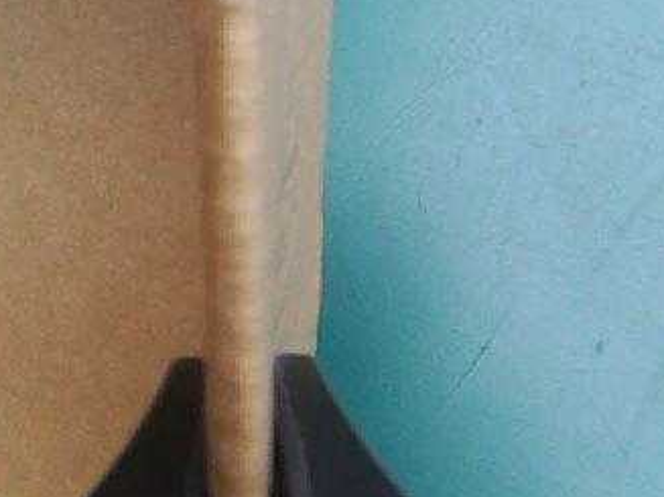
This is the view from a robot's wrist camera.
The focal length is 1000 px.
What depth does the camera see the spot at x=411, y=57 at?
0.378 m

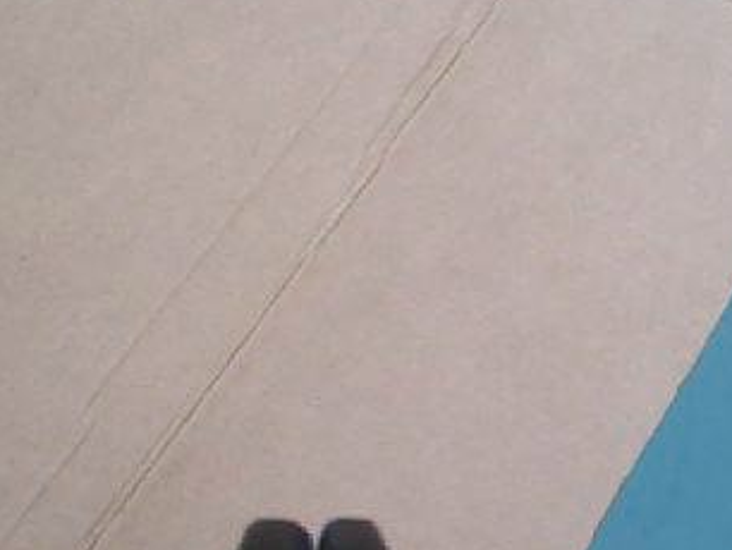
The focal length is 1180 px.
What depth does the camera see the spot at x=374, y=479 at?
0.289 m

